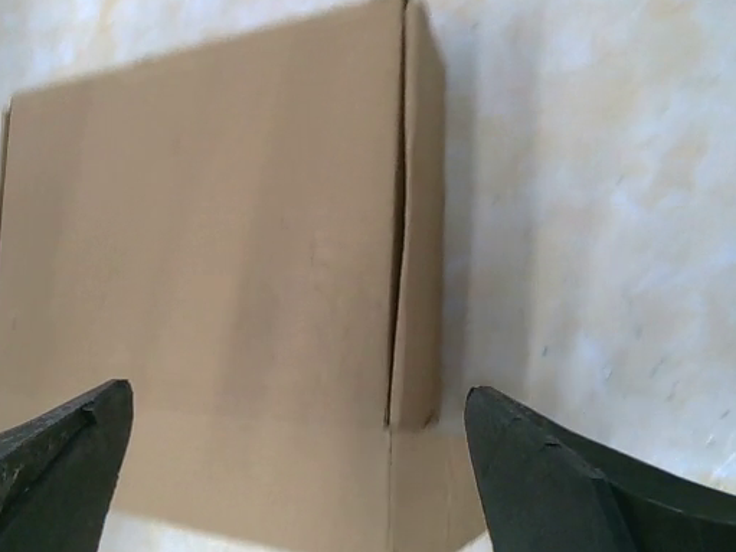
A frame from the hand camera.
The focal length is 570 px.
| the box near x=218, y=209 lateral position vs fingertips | Left: 1.5 in. |
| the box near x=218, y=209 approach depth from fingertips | 5.2 in. |
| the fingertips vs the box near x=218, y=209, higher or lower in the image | Lower. |
